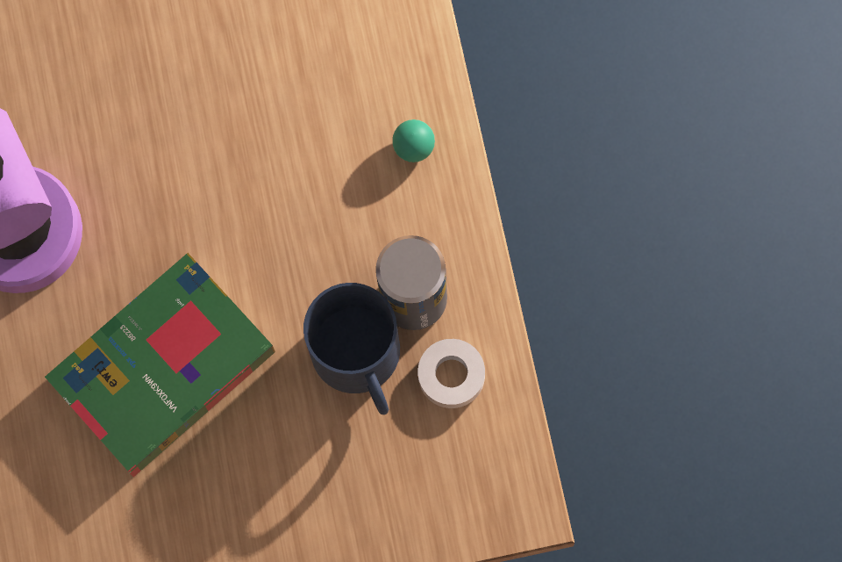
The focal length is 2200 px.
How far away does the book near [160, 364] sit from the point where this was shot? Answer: Roughly 2.15 meters.
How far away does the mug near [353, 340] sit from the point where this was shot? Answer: Roughly 2.18 meters.
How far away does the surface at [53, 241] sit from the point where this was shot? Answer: Roughly 2.18 meters.
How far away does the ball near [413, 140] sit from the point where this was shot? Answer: Roughly 2.19 meters.
